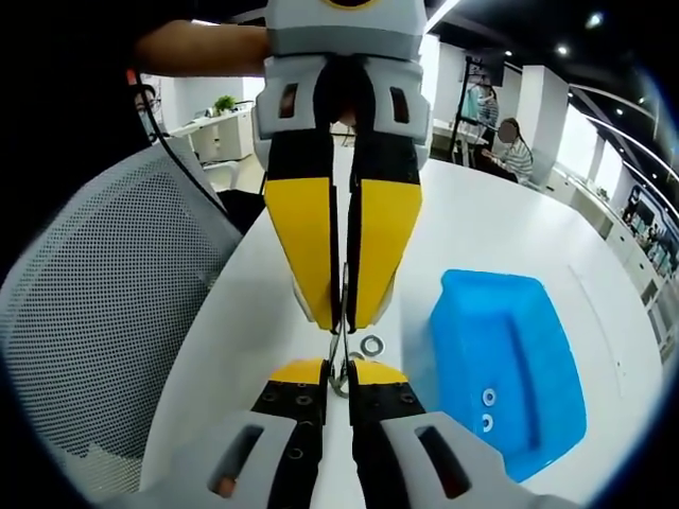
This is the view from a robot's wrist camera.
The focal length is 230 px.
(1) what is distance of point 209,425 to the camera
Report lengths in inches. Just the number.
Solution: 4.2
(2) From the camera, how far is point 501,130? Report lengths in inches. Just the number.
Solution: 56.1
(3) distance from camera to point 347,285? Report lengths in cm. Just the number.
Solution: 6.8
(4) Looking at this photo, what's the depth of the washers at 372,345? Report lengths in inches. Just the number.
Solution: 6.8
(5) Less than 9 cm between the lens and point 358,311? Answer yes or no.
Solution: Yes.
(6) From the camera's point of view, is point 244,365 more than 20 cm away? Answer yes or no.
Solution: No.
